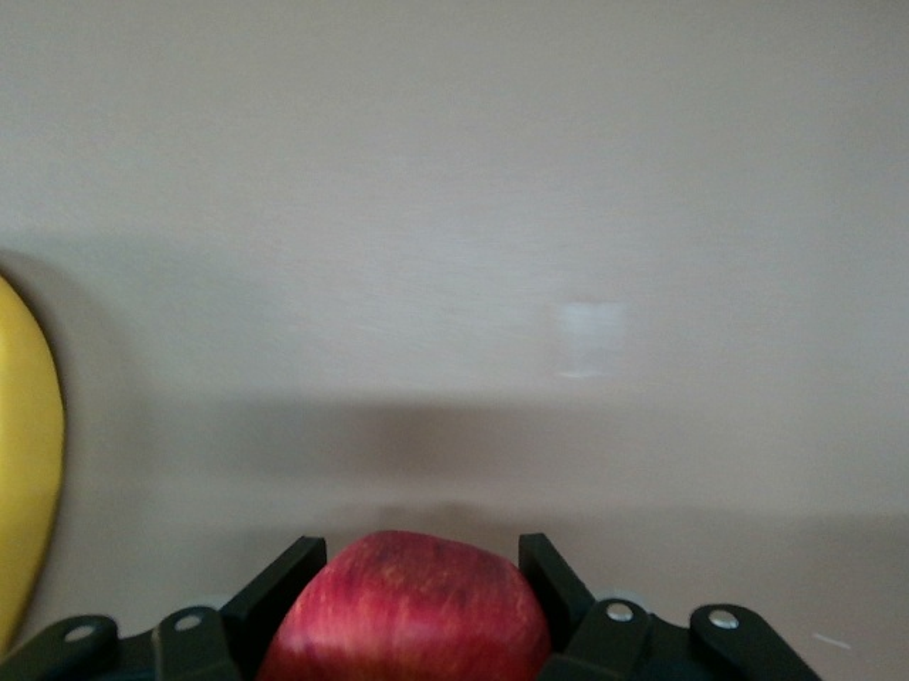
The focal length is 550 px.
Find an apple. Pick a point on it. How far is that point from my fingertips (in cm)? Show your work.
Where the fingertips would meet: at (424, 554), depth ≈ 16.4 cm
Apple: at (404, 610), depth ≈ 10.9 cm
Ahead = object depth − fingertip depth = 10.9 − 16.4 = -5.5 cm
Right of the fingertips ≈ -0.1 cm
Down from the fingertips ≈ -1.0 cm
Total distance = √(ahead² + right² + down²) = √((-5.5)² + (-0.1)² + (-1.0)²) = 5.6 cm
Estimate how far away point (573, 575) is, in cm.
12.6
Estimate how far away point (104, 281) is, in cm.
21.4
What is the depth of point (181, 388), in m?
0.215
